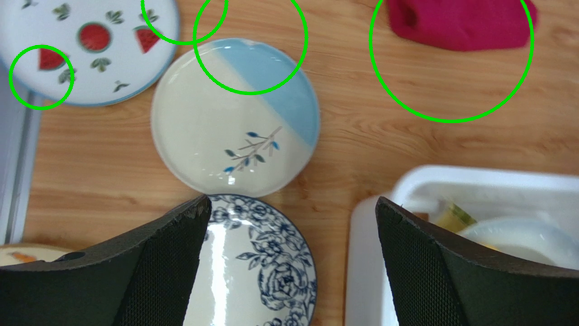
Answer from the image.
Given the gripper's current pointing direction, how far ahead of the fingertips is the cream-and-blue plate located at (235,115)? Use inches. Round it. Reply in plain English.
That'd be 8 inches.
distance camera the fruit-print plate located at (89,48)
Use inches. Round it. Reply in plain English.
Around 14 inches.
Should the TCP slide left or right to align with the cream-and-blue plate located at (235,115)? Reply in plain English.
For the cream-and-blue plate located at (235,115), it's left.
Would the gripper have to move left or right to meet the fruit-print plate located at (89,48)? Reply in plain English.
Pretty sure it's left.
